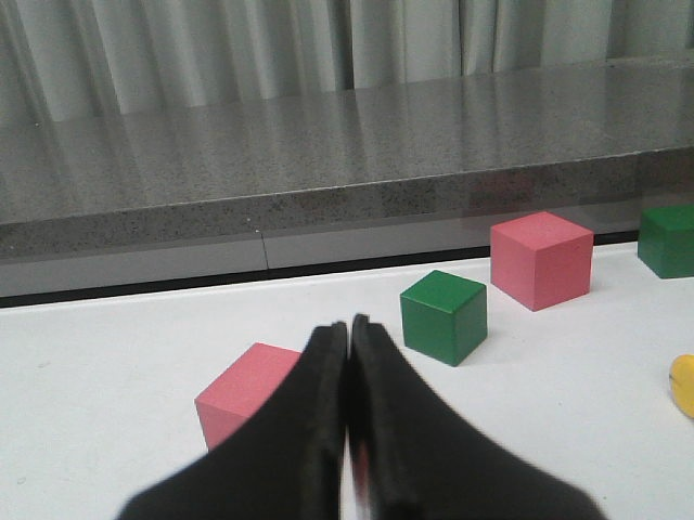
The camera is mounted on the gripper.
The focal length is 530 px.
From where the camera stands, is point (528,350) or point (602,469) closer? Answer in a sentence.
Between point (528,350) and point (602,469), the one closer to the camera is point (602,469).
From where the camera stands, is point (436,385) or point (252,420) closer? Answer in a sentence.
Between point (436,385) and point (252,420), the one closer to the camera is point (252,420).
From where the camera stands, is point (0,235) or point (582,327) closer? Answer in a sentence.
Between point (0,235) and point (582,327), the one closer to the camera is point (582,327).
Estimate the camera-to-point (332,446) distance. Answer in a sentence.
The distance from the camera to point (332,446) is 7.7 centimetres.
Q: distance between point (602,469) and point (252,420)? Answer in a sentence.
The actual distance between point (602,469) and point (252,420) is close to 30.3 centimetres.
